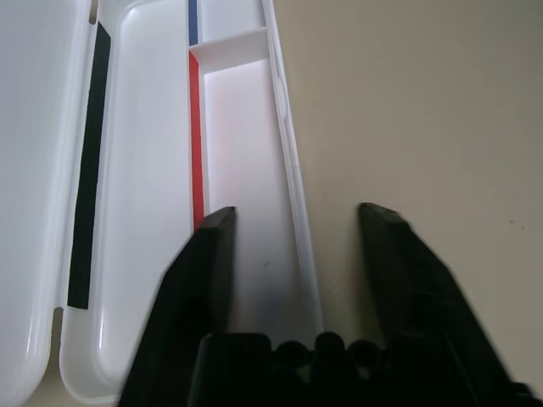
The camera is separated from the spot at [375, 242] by 10.1 centimeters.
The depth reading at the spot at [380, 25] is 15.4 centimeters.
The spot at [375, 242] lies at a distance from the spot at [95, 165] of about 11.7 centimeters.
